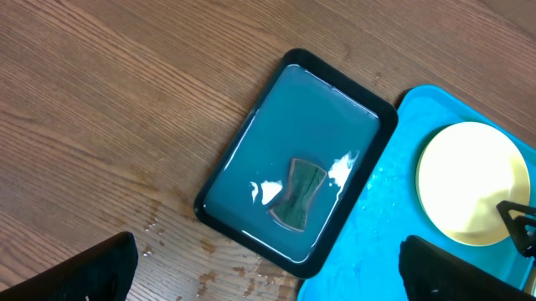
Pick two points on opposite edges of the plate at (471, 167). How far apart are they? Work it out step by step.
True span ≈ 18.5 cm
Opposite edges: (442, 231), (503, 133)
Apparent span = sqrt((503 - 442)^2 + (231 - 133)^2) = 115 px
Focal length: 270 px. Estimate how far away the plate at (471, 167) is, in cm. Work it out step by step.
Distance = focal length * true span / apparent span = 270 * 18.5 / 115 = 43.4 cm
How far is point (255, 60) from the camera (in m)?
0.41
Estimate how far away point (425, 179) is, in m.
0.41
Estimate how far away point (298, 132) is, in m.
0.40
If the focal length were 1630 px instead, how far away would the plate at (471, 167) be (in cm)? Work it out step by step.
Distance = focal length * true span / apparent span = 1630 * 18.5 / 115 = 262.2 cm
